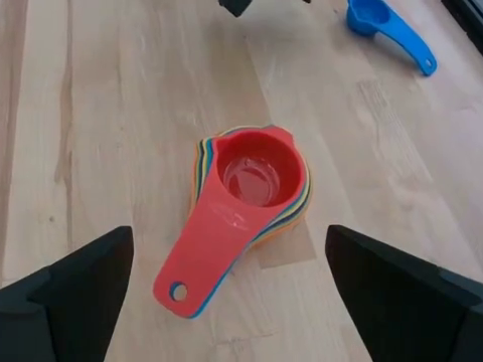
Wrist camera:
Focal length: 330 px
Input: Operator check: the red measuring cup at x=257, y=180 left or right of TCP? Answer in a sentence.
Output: Horizontally, the red measuring cup at x=257, y=180 is offset from the gripper to the right.
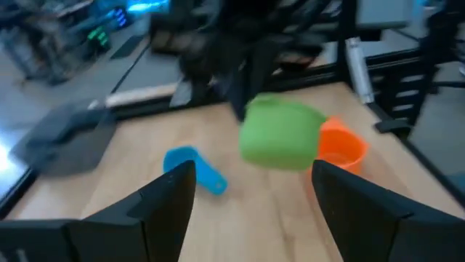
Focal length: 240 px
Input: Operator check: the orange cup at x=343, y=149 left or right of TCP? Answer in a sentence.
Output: Horizontally, the orange cup at x=343, y=149 is offset from the gripper to the right.
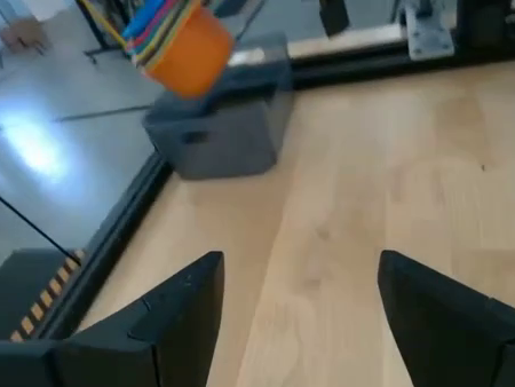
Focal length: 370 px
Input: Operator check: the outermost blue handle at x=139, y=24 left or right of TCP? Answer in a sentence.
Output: Horizontally, the outermost blue handle at x=139, y=24 is offset from the gripper to the left.
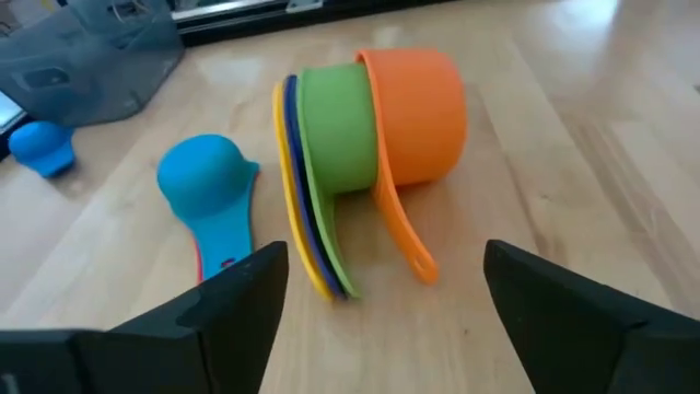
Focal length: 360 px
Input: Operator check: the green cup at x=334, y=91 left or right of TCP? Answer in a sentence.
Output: Horizontally, the green cup at x=334, y=91 is offset from the gripper to the left.
